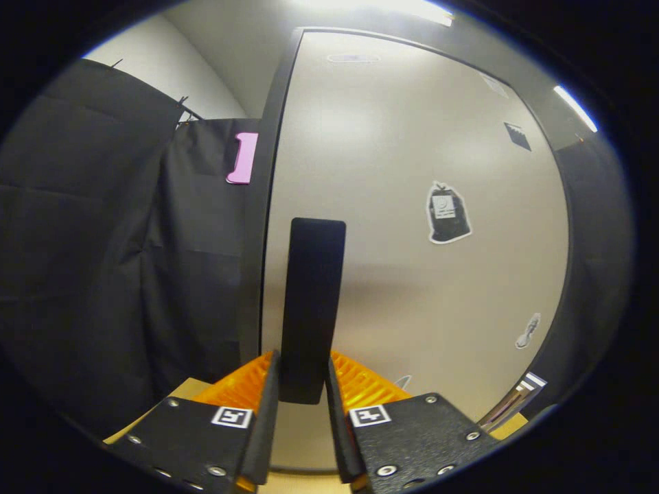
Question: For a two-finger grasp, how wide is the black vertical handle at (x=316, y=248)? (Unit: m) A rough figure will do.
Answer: Approximately 0.03 m.

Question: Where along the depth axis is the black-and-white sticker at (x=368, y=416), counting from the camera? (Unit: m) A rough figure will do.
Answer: Approximately 0.06 m.

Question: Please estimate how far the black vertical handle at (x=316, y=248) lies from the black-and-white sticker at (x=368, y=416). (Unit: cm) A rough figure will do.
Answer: Approximately 9 cm.

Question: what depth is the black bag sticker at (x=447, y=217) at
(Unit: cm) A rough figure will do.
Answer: Approximately 13 cm.

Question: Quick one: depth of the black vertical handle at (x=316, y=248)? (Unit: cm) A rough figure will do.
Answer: Approximately 12 cm.

